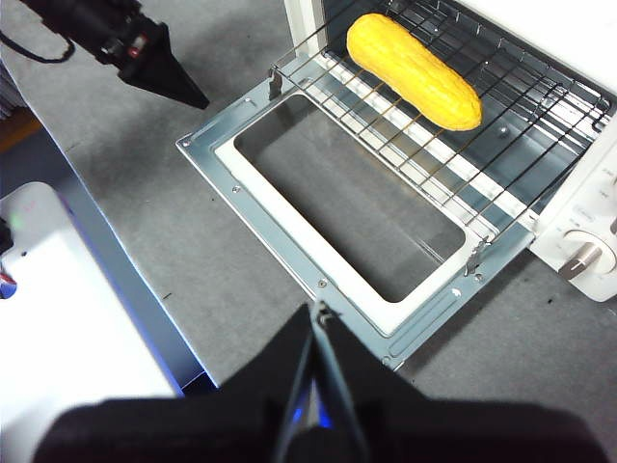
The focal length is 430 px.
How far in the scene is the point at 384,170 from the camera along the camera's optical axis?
1.421ft

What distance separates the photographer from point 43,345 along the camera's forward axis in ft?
1.322

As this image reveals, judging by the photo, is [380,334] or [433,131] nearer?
[380,334]

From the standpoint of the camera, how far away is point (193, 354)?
383 millimetres

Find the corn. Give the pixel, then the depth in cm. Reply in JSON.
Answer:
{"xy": [412, 68], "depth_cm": 33.0}

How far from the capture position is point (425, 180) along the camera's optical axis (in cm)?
37.9

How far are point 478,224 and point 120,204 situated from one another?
0.352 m

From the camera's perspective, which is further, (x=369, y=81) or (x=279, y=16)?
(x=279, y=16)

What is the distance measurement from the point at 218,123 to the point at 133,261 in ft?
0.520

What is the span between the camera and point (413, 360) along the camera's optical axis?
1.179 ft

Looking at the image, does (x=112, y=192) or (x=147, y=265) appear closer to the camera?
(x=147, y=265)

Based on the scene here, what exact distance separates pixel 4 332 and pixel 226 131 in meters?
0.285

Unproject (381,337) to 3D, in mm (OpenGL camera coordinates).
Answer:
(52, -85, -344)

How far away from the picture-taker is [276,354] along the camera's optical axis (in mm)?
95

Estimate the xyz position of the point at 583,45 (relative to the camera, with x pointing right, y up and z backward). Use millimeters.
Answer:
(132, 91, -214)

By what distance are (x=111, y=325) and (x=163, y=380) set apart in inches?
3.00

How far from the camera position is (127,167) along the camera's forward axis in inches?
18.58

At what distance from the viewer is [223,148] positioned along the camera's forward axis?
0.421 meters
